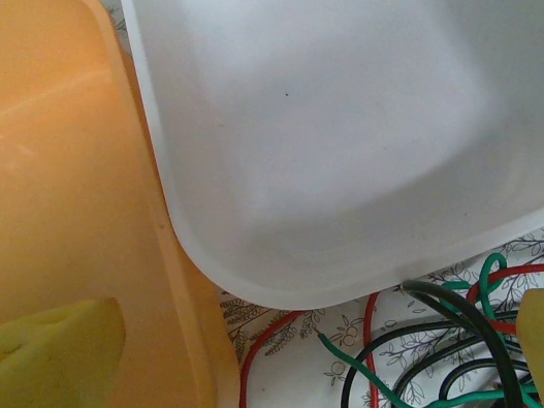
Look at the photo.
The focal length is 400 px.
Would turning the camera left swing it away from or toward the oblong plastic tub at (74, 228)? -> toward
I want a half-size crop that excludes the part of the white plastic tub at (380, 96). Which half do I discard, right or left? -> right
